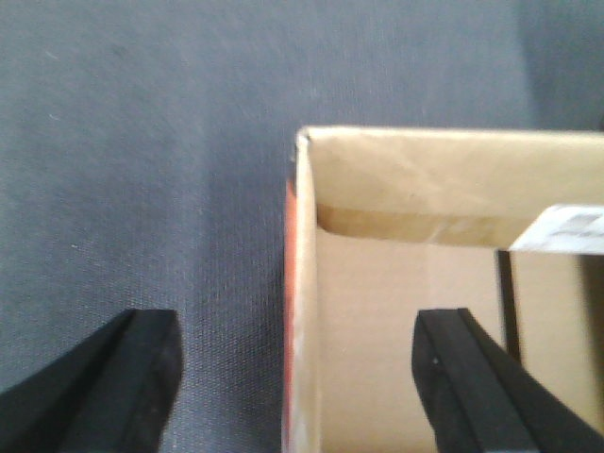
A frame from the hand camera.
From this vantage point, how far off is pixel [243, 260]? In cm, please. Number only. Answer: 27
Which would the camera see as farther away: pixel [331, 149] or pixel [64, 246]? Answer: pixel [64, 246]
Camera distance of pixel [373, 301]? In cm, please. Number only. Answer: 26
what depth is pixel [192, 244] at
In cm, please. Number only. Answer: 27
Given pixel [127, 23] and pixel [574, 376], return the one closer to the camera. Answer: pixel [574, 376]
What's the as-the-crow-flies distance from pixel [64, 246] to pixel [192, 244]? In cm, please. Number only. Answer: 7
